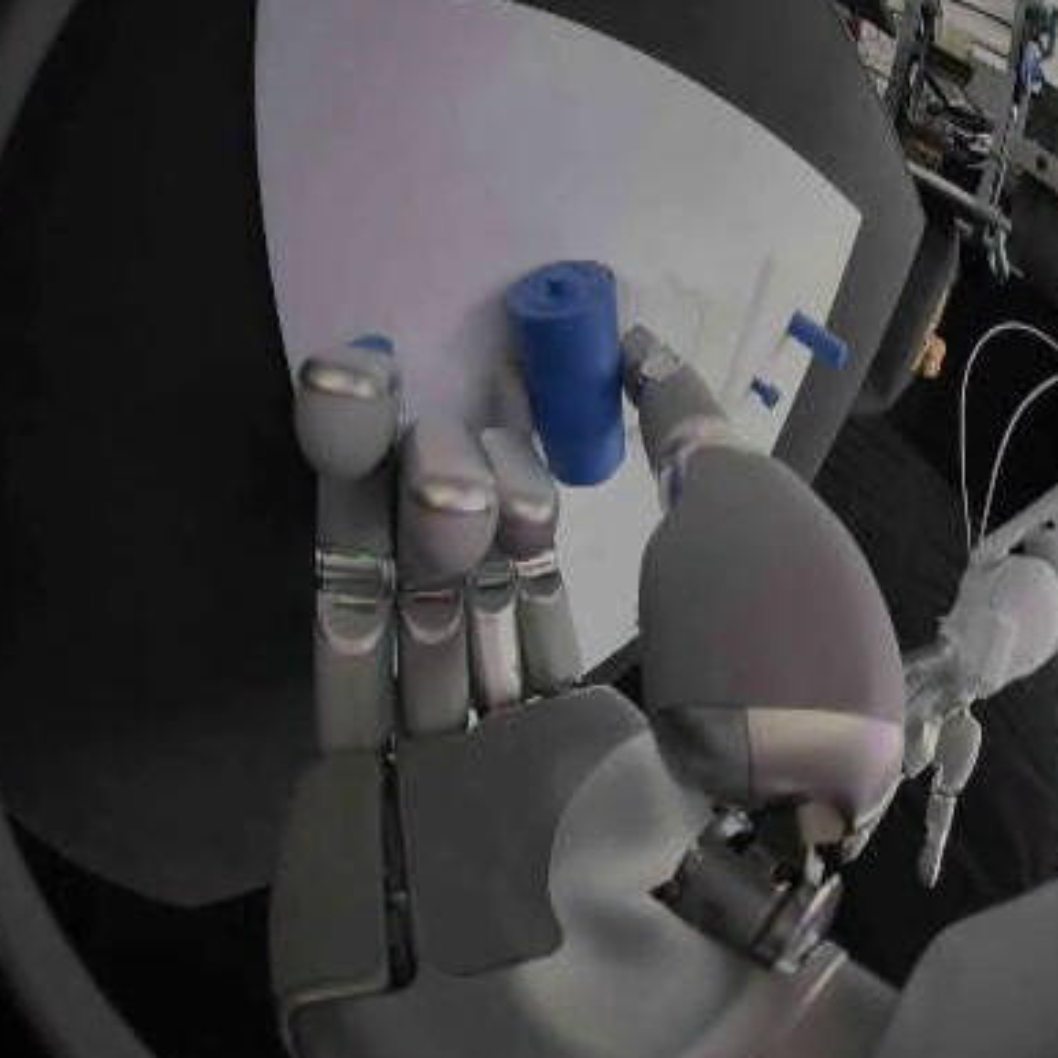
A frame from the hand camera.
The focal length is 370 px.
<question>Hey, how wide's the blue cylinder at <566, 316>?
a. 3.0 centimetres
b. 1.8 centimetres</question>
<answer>a</answer>
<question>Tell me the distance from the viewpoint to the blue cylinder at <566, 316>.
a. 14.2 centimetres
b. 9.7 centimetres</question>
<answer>b</answer>
